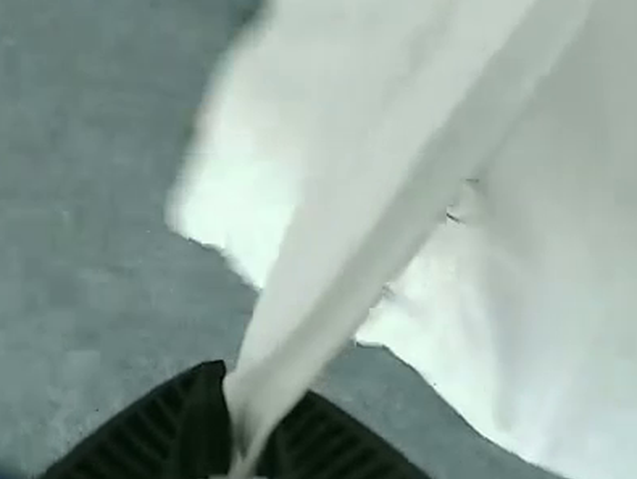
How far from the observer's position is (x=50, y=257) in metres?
0.302

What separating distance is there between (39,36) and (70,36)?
0.046 ft

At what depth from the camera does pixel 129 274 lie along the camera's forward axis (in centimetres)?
29.4

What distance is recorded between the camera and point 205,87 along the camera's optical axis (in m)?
0.278

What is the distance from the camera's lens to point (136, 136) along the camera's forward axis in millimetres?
287

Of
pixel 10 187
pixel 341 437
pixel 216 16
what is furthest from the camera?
pixel 10 187

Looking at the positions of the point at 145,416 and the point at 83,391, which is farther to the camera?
the point at 83,391

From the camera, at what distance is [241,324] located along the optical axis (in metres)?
0.285

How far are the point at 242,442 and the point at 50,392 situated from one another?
0.718ft

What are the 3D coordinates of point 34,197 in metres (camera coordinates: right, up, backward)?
(-0.120, 0.018, -0.301)

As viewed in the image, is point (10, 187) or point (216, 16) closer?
point (216, 16)

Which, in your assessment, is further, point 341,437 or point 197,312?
point 197,312

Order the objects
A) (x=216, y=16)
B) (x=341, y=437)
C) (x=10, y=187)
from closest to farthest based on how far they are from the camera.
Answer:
(x=341, y=437) → (x=216, y=16) → (x=10, y=187)

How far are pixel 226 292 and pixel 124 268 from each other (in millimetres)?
45

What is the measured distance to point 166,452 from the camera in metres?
0.105

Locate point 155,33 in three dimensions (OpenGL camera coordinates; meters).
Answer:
(-0.063, 0.080, -0.280)

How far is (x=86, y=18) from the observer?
0.287m

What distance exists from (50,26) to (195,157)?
81 mm

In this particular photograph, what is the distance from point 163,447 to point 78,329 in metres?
0.213

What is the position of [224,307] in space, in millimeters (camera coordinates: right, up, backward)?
(-37, -27, -286)

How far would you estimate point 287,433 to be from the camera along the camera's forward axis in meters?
0.113

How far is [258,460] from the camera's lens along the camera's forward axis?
117 mm
